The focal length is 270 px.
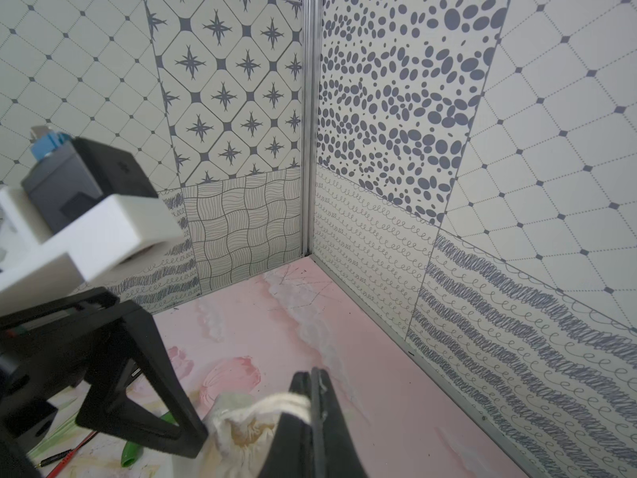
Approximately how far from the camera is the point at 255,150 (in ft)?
2.135

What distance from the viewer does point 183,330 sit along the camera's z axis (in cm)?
58.7

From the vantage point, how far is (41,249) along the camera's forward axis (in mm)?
92

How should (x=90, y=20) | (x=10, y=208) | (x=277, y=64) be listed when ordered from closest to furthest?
(x=10, y=208) < (x=90, y=20) < (x=277, y=64)

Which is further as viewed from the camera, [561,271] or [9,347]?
[561,271]

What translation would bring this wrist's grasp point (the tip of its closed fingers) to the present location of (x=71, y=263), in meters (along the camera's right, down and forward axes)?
(-0.097, -0.039, 0.008)

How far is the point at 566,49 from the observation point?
0.295 metres

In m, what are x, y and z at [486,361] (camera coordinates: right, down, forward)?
(0.282, 0.192, 0.469)

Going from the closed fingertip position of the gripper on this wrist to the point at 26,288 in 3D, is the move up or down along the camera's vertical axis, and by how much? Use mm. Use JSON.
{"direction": "up", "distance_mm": 30}

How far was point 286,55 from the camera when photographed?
23.48 inches

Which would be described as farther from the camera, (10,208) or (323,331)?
(323,331)

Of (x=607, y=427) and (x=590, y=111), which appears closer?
(x=590, y=111)

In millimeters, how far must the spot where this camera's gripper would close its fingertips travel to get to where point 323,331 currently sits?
535

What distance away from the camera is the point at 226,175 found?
632 mm

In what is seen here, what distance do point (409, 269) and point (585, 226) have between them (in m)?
0.276

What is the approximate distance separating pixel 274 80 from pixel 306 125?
12.4 centimetres

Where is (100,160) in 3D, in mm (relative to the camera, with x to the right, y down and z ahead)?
(-83, -28, 98)

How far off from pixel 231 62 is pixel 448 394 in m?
0.751

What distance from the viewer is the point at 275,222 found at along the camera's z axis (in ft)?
2.568

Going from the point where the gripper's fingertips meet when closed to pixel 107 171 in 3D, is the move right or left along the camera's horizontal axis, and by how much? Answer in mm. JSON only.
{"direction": "left", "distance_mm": 77}

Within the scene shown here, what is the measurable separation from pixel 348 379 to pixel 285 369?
124 mm

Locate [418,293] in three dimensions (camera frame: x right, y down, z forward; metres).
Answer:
(0.201, 0.102, 0.554)

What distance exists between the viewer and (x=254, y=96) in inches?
23.33

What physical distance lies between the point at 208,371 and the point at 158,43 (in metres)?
0.569

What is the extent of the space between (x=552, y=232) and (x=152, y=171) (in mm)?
675

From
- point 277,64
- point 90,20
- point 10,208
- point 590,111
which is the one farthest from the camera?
point 277,64

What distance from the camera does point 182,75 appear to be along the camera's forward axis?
1.624 feet
